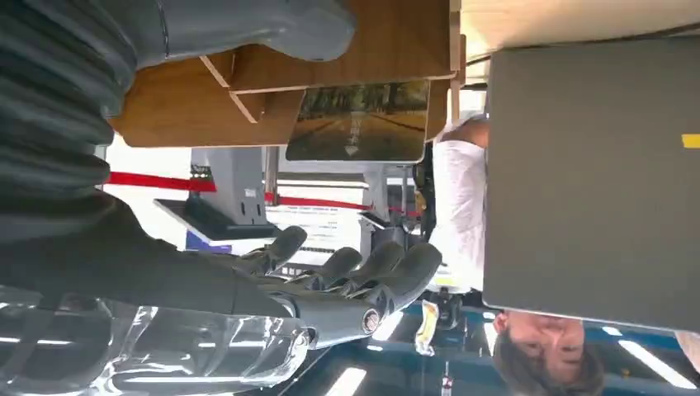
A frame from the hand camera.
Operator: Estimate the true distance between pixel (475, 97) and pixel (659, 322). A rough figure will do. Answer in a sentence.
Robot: The distance is about 35 cm.
